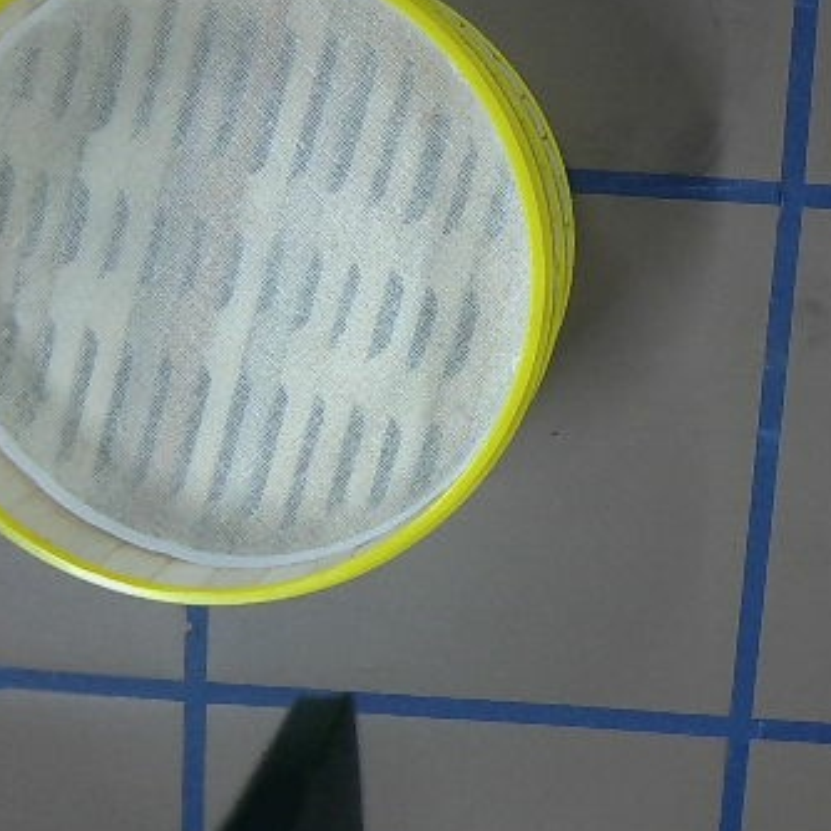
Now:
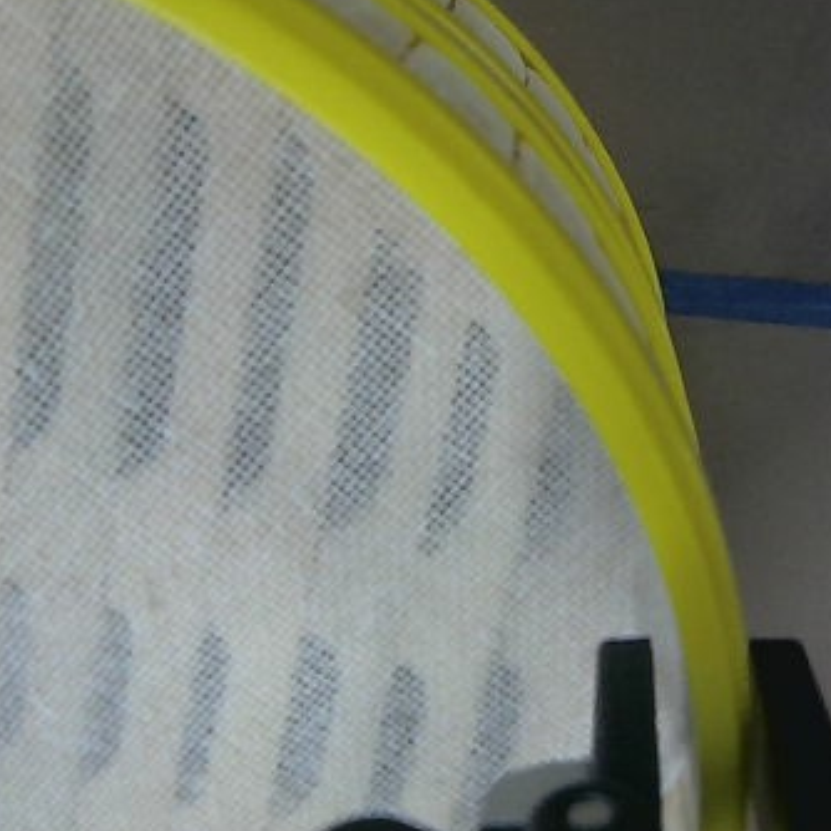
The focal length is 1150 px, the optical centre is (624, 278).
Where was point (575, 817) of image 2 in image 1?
on the gripper
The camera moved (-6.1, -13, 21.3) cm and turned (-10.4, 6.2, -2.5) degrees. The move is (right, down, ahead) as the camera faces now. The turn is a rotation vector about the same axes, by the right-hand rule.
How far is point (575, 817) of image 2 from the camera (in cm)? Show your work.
In image 1: it moves with the camera, so can't triangulate
Estimated depth ~ 11.2 cm
